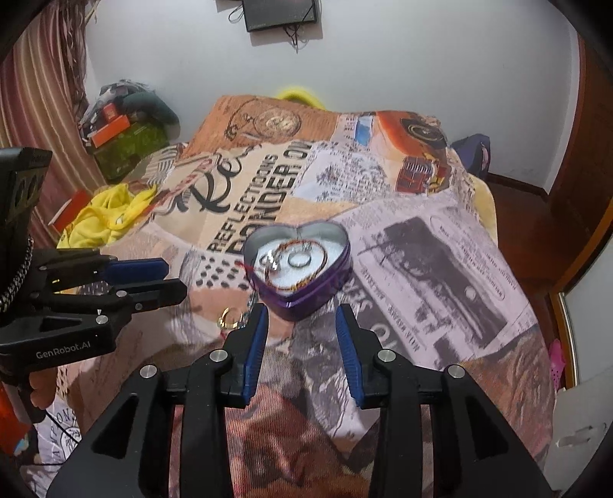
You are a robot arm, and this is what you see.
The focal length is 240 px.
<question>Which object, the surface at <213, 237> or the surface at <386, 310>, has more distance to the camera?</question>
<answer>the surface at <213, 237></answer>
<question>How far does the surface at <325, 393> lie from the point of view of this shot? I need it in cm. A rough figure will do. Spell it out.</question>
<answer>fifteen centimetres</answer>
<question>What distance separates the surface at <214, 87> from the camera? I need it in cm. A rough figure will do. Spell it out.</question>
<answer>one hundred nineteen centimetres</answer>
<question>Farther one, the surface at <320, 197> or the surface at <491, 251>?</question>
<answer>the surface at <320, 197></answer>
